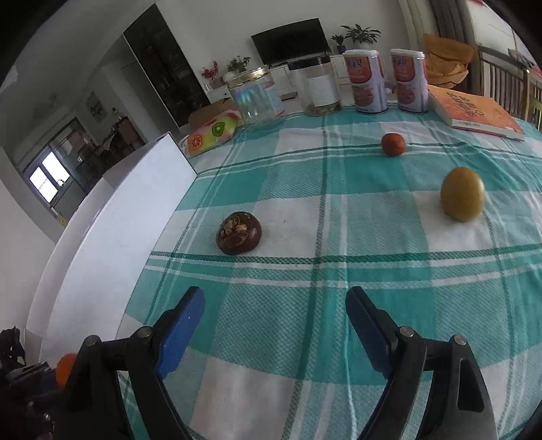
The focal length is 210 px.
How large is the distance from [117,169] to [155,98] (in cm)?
449.9

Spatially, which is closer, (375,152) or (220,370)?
(220,370)

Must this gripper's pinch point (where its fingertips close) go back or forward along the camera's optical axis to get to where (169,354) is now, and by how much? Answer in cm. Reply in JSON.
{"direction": "back", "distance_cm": 6.5}

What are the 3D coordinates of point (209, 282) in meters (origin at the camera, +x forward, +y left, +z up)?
(0.194, 0.064, -0.049)

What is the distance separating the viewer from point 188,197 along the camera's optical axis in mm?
314

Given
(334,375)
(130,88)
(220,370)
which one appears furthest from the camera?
(130,88)

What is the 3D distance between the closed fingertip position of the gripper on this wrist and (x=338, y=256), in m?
0.06

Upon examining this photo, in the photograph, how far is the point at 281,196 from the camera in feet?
0.77

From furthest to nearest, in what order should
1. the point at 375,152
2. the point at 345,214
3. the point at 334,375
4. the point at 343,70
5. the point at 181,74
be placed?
the point at 181,74, the point at 343,70, the point at 375,152, the point at 345,214, the point at 334,375

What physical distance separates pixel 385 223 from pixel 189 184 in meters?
0.31

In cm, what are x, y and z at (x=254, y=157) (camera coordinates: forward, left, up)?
(31.5, 3.1, 11.9)

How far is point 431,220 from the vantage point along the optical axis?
0.488ft

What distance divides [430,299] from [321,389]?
0.10 meters

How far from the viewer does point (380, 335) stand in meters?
0.07

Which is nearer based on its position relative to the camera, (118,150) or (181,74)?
(181,74)

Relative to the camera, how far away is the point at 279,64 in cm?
200.7

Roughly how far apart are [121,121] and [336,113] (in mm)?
4460

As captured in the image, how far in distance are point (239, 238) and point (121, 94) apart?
4.71 metres

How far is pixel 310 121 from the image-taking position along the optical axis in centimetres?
33.5

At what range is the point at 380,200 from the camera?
0.18m

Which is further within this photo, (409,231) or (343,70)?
(343,70)

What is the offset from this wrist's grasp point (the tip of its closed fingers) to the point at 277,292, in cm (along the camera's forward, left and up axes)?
(3.3, -0.2, -1.1)

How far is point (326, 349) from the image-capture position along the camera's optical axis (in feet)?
0.40

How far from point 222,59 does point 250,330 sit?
315.5 cm

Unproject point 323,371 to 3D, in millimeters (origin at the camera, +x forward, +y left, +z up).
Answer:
(114, -33, -92)

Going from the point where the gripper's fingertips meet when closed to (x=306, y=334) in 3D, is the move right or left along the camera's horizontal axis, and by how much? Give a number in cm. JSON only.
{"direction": "right", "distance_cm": 2.2}

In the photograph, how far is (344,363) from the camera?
0.11 metres
